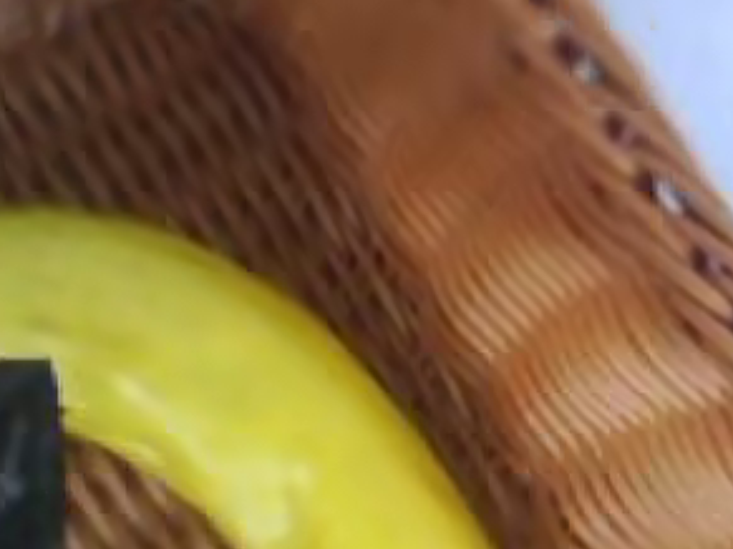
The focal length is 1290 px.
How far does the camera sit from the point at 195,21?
300 millimetres

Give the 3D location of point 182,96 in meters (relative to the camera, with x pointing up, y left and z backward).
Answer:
(0.040, 0.041, -0.295)

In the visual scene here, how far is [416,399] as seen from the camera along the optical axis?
0.957 ft

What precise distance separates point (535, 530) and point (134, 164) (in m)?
0.119

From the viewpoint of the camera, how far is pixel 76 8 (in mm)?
293

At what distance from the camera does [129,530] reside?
0.942ft

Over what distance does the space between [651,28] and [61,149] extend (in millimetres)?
142

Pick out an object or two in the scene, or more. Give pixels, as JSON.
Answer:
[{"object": "basket wall", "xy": [540, 230]}, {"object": "banana", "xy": [265, 454]}]

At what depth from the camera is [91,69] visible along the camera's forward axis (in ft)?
0.972

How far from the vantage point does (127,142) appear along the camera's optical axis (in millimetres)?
294

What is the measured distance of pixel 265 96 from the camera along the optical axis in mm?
297

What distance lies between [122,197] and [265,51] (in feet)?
0.150

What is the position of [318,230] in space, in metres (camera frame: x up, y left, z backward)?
(0.010, 0.011, -0.293)

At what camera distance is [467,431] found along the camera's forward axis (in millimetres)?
293
